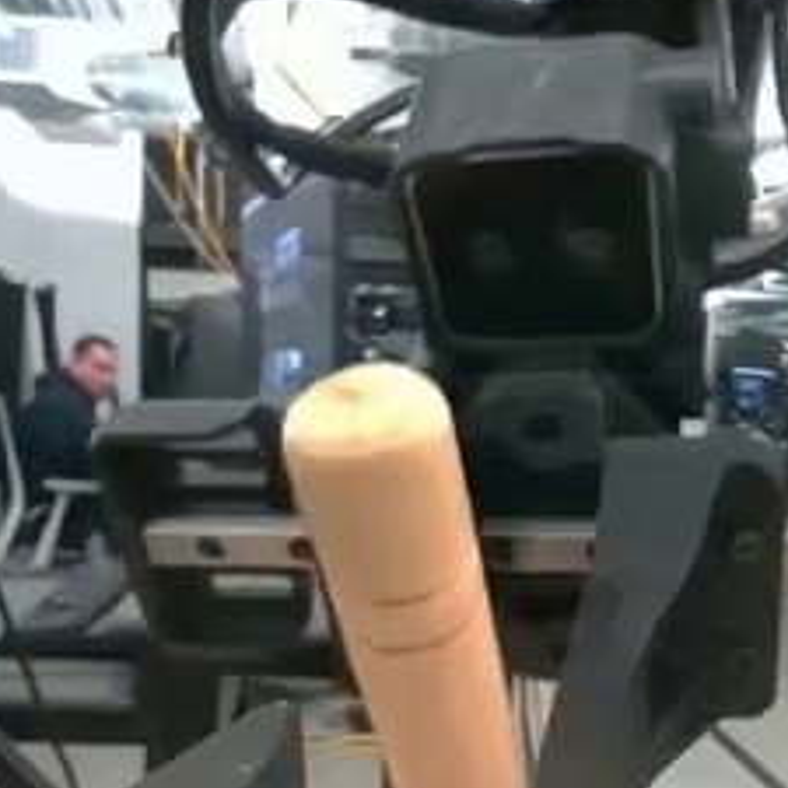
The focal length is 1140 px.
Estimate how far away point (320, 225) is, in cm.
118.0
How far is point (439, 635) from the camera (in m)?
0.12
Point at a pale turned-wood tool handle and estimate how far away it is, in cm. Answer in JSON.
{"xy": [369, 446], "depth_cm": 10.6}
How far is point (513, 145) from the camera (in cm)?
19.2
